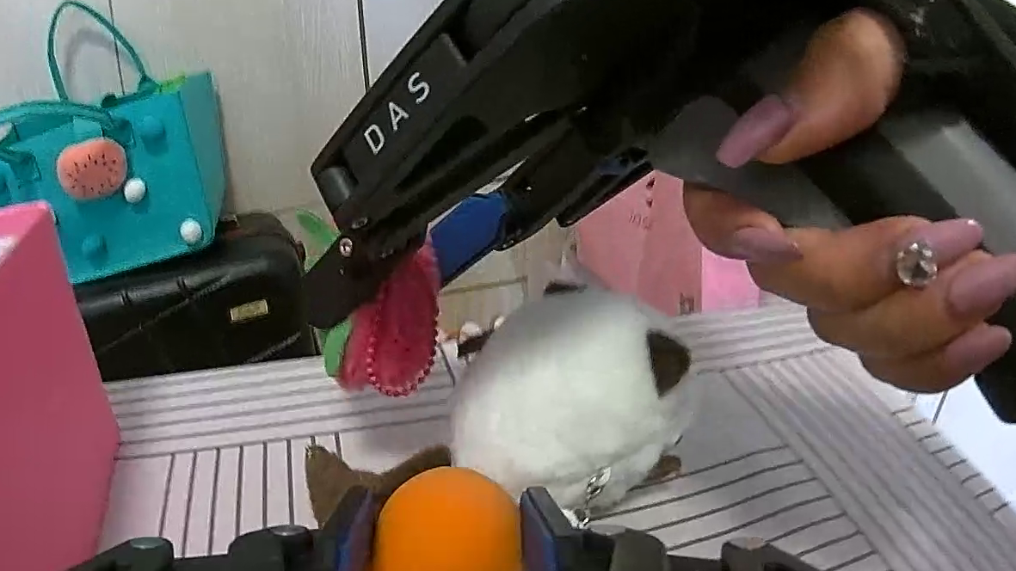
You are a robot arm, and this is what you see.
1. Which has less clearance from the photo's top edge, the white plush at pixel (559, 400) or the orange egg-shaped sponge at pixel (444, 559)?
the white plush
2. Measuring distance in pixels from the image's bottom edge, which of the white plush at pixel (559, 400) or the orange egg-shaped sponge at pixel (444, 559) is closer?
the orange egg-shaped sponge
